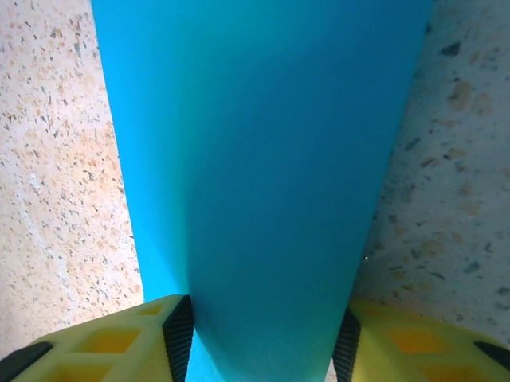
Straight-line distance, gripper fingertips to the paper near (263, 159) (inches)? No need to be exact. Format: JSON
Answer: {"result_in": 2}
